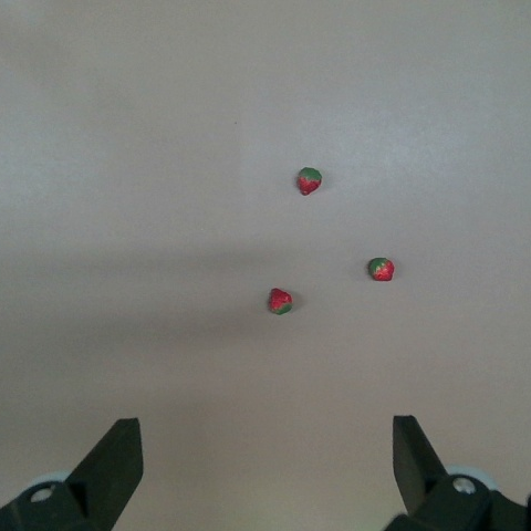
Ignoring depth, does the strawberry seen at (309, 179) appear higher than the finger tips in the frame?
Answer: Yes.
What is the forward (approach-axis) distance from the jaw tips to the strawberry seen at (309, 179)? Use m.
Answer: Estimated 0.427 m.
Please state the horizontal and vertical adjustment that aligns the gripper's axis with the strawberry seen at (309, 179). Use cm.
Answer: Move 3.3 cm right and 12.8 cm up.
